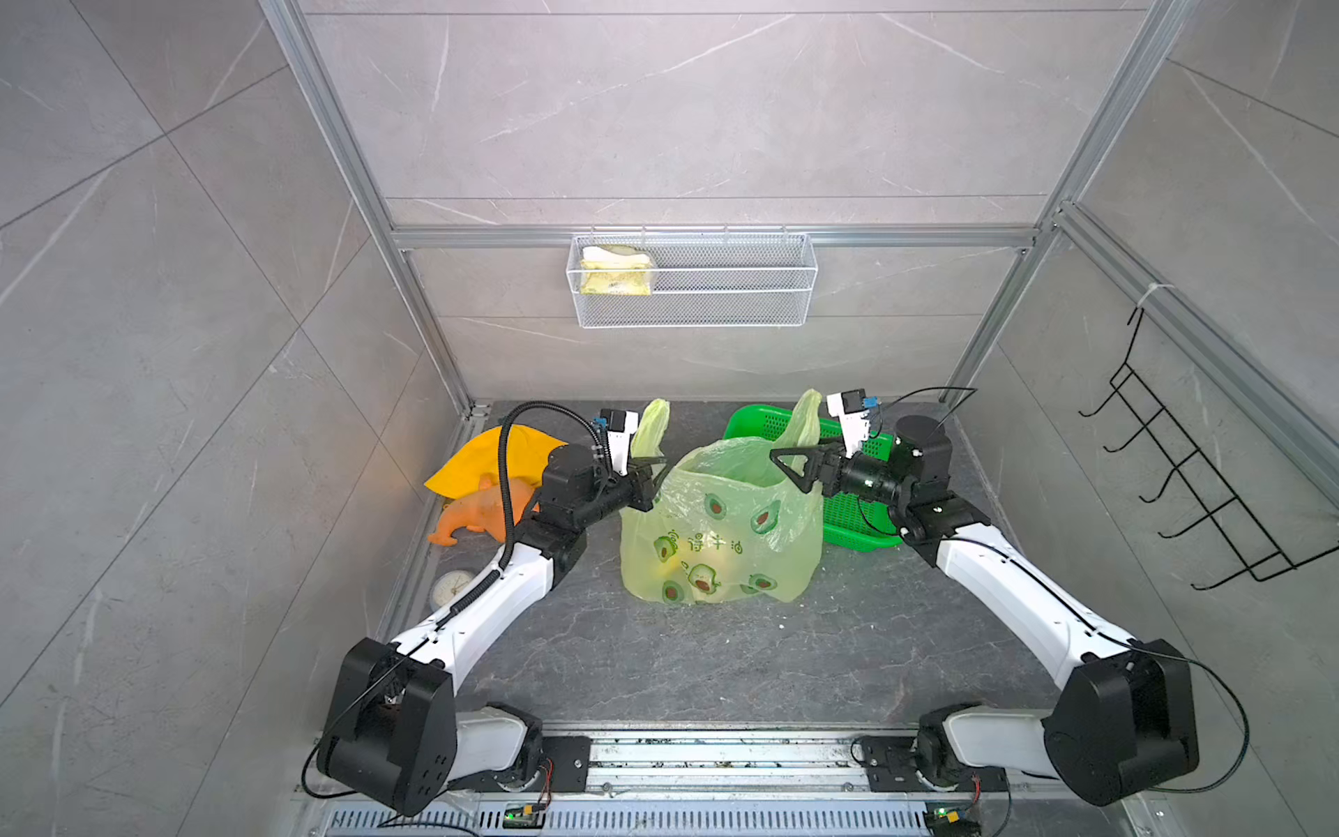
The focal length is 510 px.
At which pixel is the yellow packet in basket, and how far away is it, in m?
(619, 275), 0.884 m
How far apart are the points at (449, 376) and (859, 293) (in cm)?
91.8
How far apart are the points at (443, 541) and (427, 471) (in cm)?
18.6
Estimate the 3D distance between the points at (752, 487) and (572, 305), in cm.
46.9
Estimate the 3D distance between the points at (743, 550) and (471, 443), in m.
0.69
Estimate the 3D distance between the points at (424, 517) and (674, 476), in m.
0.63
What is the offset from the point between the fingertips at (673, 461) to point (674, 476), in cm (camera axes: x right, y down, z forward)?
0.1, 2.4, -0.8
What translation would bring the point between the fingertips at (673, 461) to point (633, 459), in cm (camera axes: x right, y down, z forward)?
-5.7, -0.5, -5.5
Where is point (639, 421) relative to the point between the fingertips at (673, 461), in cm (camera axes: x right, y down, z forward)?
-4.6, -5.9, -7.2
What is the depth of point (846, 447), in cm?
69.3
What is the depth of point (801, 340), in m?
1.13
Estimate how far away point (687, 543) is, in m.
0.80
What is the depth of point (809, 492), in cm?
70.1
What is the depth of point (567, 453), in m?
0.64
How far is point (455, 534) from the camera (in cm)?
99.9
